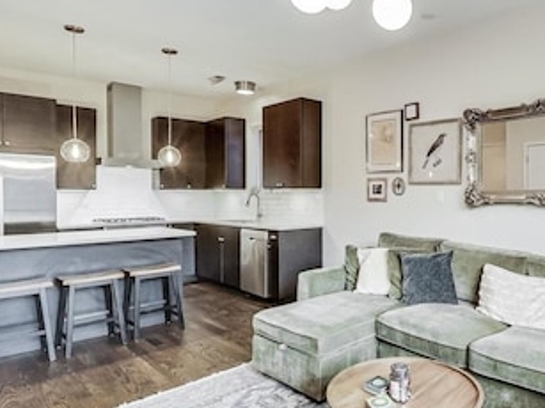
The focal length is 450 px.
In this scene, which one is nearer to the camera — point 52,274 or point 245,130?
point 52,274

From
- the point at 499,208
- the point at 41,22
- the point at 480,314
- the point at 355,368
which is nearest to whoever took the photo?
the point at 355,368

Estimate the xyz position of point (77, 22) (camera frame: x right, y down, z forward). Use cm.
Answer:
(-166, -155, 430)

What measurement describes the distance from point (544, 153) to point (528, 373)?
6.28 ft

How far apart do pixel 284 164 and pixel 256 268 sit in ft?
4.29

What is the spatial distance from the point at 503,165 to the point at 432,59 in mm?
1257

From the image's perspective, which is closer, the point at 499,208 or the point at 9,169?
the point at 499,208

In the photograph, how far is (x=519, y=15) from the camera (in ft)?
11.7

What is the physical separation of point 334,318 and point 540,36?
2.69 metres

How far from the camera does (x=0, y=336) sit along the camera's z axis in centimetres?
369

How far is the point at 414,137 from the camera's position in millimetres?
4328

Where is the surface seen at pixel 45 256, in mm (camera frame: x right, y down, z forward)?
(-1890, 468, 4010)

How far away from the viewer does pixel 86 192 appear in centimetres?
652

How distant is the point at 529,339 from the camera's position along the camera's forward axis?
7.71 ft

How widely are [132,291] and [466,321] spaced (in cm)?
297

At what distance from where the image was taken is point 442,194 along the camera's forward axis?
4.07 m

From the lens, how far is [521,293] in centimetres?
278

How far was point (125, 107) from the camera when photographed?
644 cm

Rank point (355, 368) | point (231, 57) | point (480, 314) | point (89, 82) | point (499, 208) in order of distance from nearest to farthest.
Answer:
1. point (355, 368)
2. point (480, 314)
3. point (499, 208)
4. point (231, 57)
5. point (89, 82)

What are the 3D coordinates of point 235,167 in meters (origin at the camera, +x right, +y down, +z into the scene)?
(-0.50, -0.49, 6.76)

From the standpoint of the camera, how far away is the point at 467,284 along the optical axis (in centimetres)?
326

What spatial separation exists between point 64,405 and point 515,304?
291 centimetres

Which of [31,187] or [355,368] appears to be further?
[31,187]
